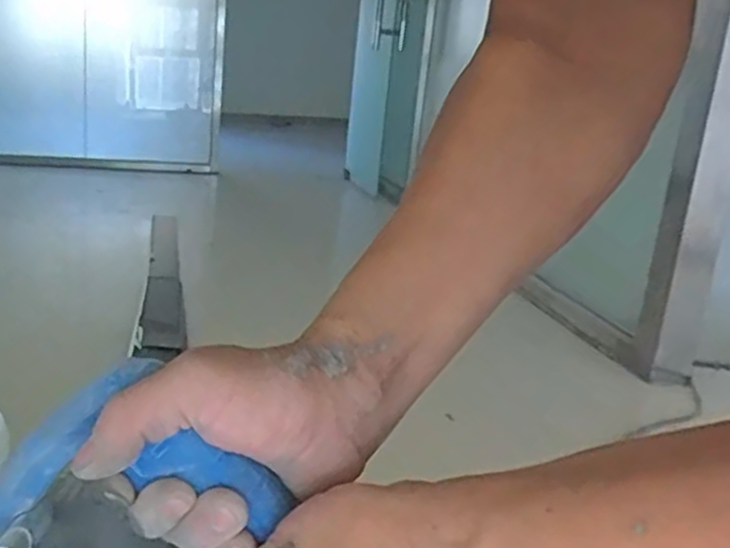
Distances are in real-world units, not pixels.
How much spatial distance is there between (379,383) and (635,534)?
0.382ft

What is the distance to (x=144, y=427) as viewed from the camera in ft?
0.902

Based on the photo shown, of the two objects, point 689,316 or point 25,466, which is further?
point 689,316

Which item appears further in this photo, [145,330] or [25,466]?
[145,330]

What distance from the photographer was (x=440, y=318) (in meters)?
0.350

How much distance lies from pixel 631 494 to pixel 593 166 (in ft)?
0.597

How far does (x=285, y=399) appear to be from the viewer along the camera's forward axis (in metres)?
0.294

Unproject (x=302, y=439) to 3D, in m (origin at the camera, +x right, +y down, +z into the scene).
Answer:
(-0.028, 0.067, 0.304)

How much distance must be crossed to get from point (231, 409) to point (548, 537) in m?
0.117

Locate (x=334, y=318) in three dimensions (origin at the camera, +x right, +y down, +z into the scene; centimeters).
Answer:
(-1.6, 2.0, 33.4)

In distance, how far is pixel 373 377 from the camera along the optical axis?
1.068 feet

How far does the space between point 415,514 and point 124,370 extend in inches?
4.94

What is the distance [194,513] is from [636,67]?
288mm

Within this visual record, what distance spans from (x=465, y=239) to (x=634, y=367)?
162.9cm

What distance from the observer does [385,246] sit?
14.10 inches

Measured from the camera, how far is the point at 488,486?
0.277 m

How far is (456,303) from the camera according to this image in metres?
0.353

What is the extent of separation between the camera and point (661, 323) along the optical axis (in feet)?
6.004

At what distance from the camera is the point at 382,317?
33.6 cm

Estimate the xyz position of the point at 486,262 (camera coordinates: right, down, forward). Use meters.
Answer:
(0.051, -0.005, 0.361)
